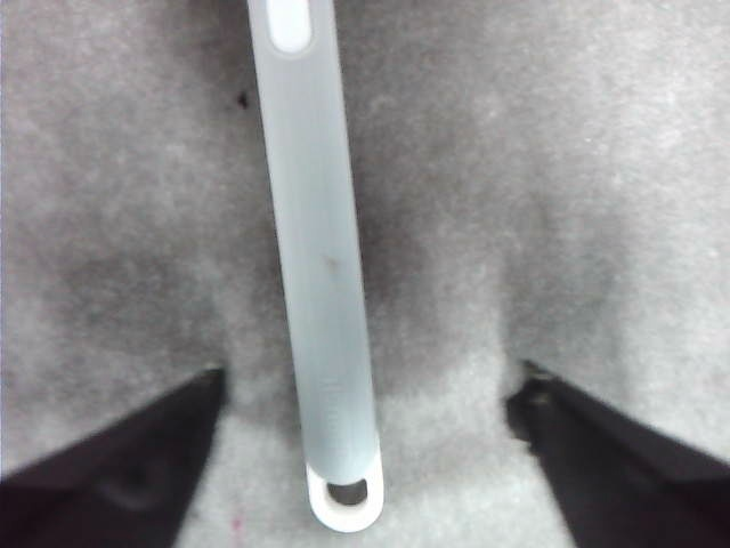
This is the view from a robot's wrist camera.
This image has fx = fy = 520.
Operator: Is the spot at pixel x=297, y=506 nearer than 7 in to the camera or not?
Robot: Yes.
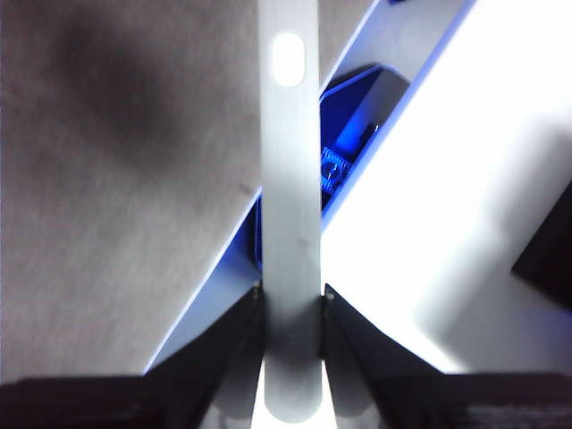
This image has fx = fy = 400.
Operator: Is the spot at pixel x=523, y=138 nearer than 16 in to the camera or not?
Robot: Yes.
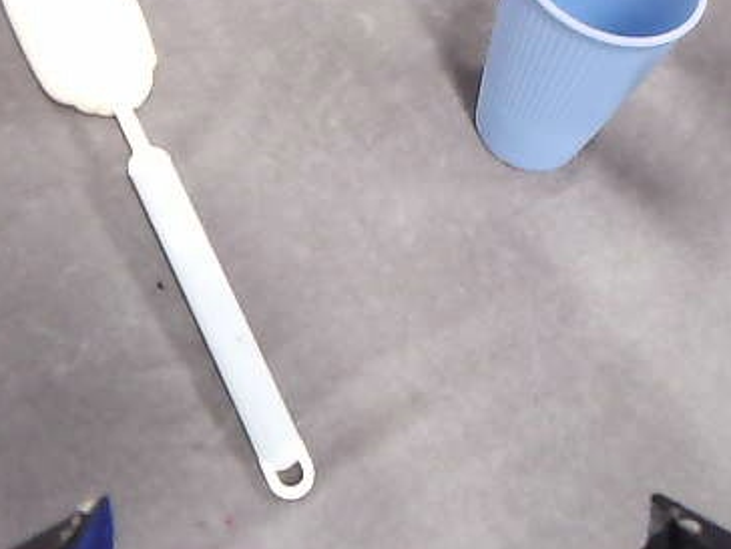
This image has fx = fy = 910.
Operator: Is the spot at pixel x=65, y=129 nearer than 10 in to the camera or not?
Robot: No.
